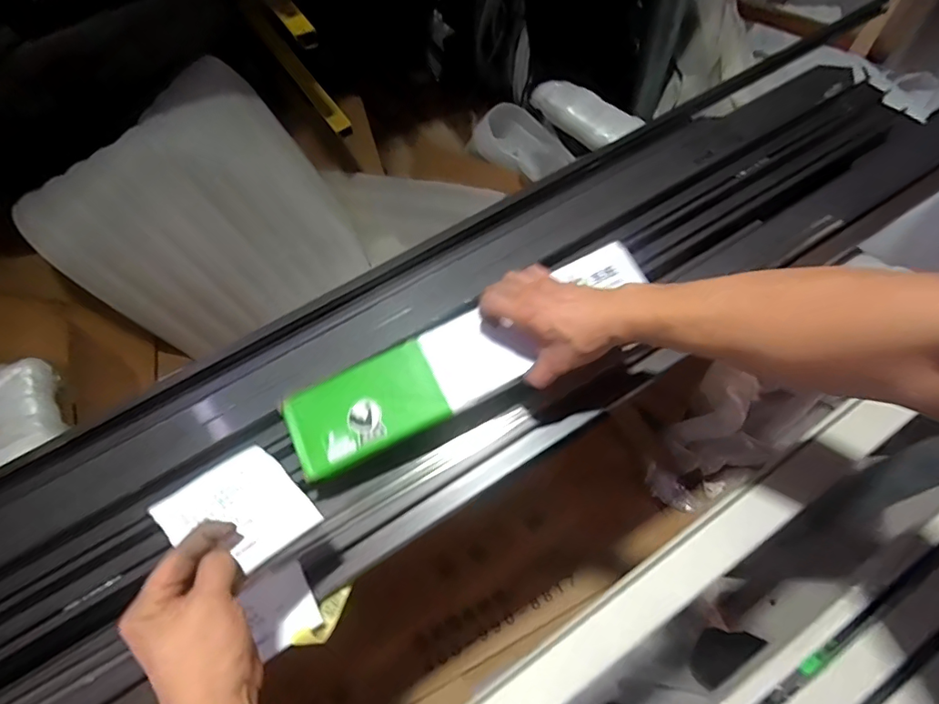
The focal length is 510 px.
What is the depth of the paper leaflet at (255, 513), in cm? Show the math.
Edges: (173, 546), (283, 467)
Physical span ≈ 11.7 cm
Span in the image = √((283 − 173)² + (546 − 467)²) = 135 px
Distance from the camera = focal length × physical span ÷ span in the image = 510 × 11.7 ÷ 135 = 44.2 cm
